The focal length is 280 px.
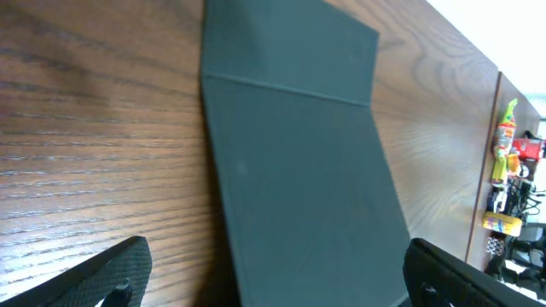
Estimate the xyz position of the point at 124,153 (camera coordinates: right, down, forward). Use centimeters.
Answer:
(-7.9, 0.0, 14.4)

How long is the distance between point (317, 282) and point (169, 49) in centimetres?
16.4

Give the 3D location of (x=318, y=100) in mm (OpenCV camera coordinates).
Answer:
(37, -46, 237)

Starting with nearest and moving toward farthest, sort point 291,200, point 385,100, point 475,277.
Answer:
1. point 475,277
2. point 291,200
3. point 385,100

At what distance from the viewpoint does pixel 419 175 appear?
0.443 m

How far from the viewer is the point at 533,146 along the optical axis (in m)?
0.908

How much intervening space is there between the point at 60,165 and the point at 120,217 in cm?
4.0

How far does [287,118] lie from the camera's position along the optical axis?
0.204 m

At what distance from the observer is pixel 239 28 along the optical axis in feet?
0.584

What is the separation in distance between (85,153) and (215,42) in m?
0.095

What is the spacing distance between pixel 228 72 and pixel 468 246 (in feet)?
3.074

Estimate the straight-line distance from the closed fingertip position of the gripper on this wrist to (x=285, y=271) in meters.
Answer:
0.073

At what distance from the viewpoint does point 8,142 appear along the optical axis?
0.114 m

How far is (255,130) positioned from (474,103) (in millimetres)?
632

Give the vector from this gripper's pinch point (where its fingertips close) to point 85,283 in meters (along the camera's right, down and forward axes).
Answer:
(-0.045, -0.002, -0.029)

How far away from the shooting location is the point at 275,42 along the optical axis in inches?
7.84

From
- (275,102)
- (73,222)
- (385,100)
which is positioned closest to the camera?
(73,222)

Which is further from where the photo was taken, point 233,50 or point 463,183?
point 463,183

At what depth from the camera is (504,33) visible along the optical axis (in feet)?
1.654

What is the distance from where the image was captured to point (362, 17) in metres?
0.270

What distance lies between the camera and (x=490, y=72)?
0.670 meters

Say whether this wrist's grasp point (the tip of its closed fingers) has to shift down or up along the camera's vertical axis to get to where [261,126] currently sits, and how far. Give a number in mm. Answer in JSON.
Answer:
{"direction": "up", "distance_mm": 52}

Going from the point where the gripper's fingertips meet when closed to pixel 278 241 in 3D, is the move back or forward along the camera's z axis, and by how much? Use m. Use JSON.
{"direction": "forward", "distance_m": 0.067}

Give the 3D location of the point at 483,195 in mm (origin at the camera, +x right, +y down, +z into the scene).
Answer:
(644, 130, 848)

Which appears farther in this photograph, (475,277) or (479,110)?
(479,110)

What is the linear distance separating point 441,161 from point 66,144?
559 mm

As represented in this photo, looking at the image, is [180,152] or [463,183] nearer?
[180,152]
